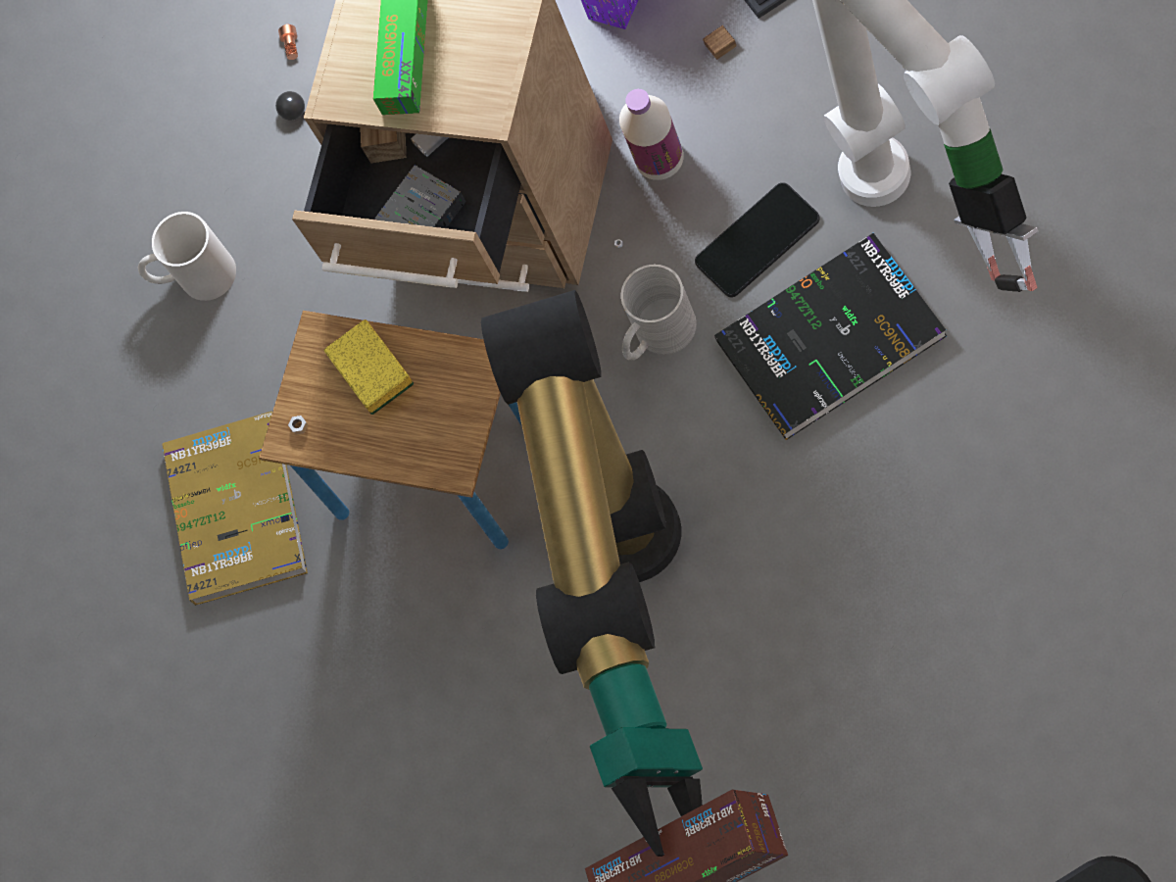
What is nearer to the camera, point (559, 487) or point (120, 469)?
point (559, 487)

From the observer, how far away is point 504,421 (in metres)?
3.373

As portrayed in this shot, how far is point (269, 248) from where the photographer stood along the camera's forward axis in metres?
3.529

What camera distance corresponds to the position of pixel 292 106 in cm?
355.8

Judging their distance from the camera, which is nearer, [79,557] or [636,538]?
[636,538]

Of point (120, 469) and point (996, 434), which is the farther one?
point (120, 469)

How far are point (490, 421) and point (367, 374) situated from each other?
15.9cm

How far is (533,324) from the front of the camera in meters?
2.847

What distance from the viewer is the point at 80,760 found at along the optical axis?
10.908 feet

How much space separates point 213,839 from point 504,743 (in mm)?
385

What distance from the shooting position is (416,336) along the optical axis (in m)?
3.160

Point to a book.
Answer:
[232, 511]

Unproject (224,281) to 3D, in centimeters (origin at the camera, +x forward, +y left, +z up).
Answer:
(350.1, 48.6, 21.3)

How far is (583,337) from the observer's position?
2836mm

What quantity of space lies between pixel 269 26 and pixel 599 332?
686 millimetres

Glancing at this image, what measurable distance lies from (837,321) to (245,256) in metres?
0.816

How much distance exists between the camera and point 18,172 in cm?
364.9

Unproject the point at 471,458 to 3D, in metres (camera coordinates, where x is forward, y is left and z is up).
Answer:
(3.090, 0.137, -0.020)
